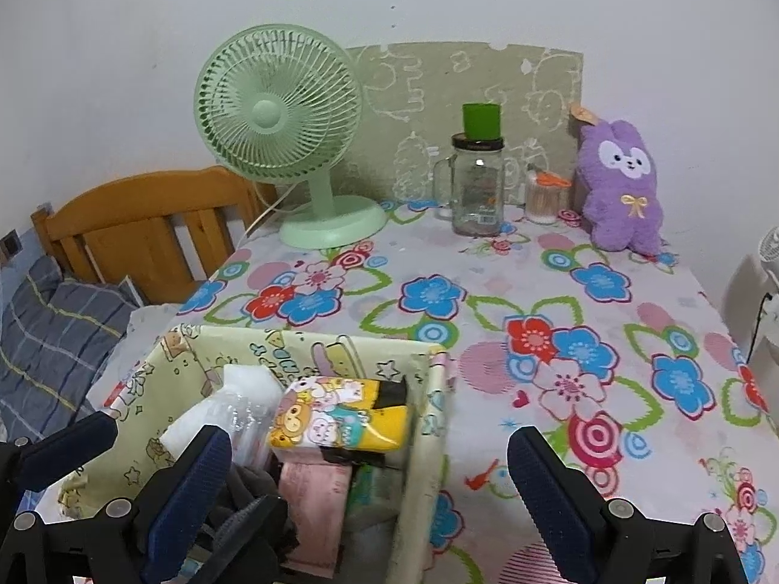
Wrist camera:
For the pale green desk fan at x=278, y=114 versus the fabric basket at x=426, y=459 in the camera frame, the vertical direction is up.
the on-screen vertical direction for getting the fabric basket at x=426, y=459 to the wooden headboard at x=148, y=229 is up
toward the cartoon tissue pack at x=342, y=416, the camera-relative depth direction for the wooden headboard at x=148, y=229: closer
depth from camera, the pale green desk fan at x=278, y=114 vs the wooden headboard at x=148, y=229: closer
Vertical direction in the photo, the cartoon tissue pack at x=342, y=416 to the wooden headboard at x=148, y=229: up.
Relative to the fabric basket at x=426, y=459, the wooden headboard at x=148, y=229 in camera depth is farther.
